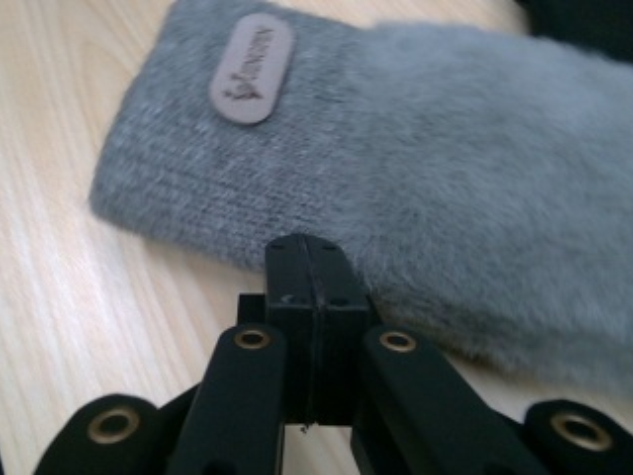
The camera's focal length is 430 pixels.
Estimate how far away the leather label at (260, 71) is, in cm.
12.8
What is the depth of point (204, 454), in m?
0.048
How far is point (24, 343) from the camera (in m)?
0.125
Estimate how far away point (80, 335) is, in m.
0.125
